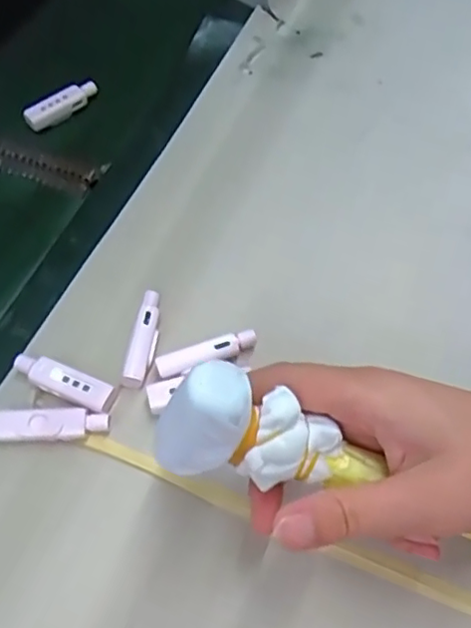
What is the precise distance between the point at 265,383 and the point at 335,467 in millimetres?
45

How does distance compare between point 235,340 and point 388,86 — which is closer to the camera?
point 235,340

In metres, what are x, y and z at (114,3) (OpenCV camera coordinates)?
(-0.110, -0.282, 0.558)

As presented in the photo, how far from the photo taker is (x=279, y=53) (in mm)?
482

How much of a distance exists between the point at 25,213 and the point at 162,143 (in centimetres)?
10.8

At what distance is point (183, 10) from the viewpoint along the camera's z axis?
529 millimetres

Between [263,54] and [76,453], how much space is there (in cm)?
33.2

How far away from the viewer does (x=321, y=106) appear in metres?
0.463

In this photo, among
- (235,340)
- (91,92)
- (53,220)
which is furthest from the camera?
(91,92)

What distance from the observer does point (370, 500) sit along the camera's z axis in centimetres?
23.4

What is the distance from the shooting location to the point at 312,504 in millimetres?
234

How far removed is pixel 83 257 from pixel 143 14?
271mm

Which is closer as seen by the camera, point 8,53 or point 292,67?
point 292,67

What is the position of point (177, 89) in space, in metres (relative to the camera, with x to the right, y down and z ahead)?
(-0.043, -0.169, 0.461)

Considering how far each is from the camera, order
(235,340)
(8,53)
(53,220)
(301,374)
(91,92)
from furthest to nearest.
(8,53) > (91,92) > (53,220) > (235,340) > (301,374)

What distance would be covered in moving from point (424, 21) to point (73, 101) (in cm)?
29.0

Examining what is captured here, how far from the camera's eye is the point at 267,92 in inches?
18.45

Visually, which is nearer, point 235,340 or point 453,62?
point 235,340

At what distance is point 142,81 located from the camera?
1.565 feet

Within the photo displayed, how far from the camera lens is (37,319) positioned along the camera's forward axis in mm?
368

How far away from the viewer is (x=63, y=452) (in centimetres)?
32.3

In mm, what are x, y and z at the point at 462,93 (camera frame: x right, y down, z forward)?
(170, -165, 450)

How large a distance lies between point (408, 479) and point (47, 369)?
198mm
